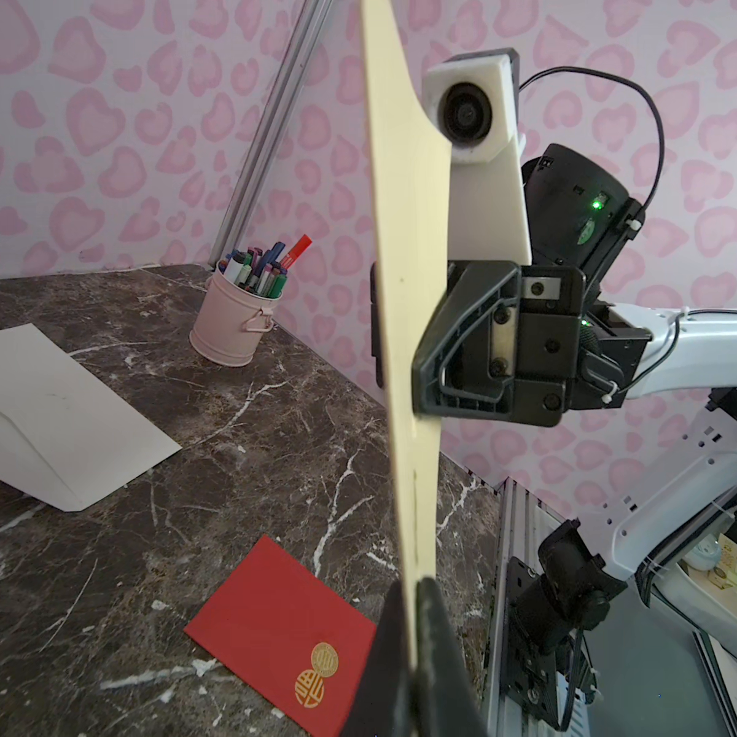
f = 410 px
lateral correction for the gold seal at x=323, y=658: left
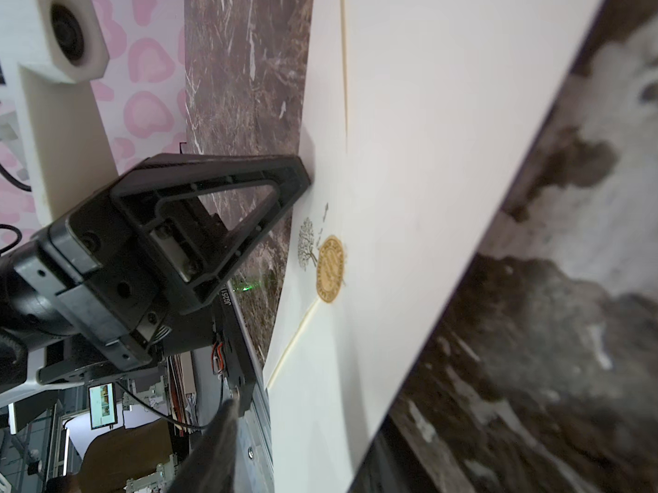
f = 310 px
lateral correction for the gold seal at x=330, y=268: right
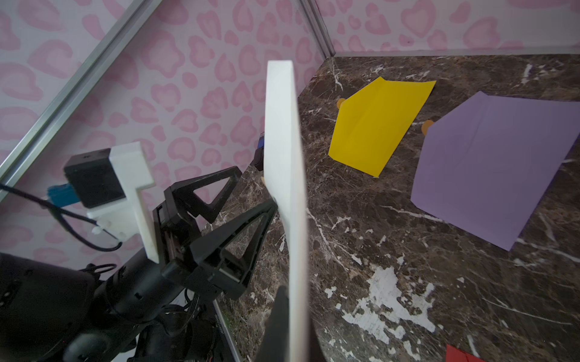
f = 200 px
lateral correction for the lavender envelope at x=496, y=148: right
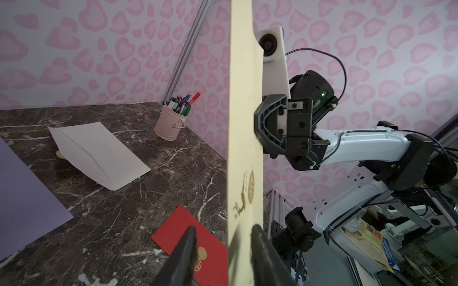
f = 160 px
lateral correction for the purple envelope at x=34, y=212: left
